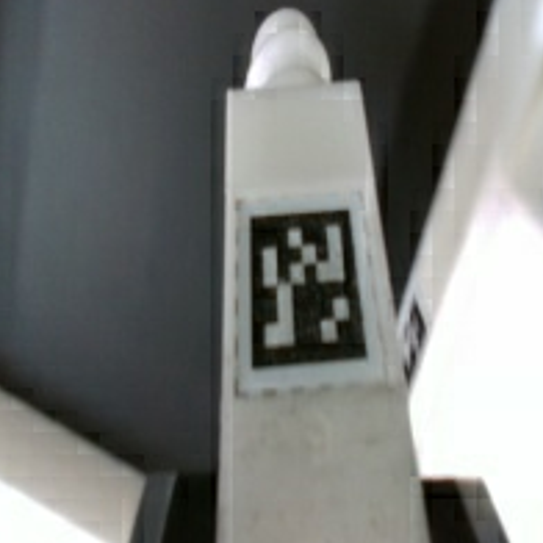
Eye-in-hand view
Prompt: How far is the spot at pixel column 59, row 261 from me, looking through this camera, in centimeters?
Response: 18.6 cm

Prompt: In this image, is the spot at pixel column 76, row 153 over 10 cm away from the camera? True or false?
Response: true

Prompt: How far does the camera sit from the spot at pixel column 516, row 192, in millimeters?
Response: 161 mm

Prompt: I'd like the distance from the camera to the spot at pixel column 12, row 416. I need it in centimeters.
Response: 19.3 cm

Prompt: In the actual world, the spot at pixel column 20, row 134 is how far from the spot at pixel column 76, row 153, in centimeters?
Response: 2.2 cm

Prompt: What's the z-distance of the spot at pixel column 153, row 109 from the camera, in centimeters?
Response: 17.0 cm

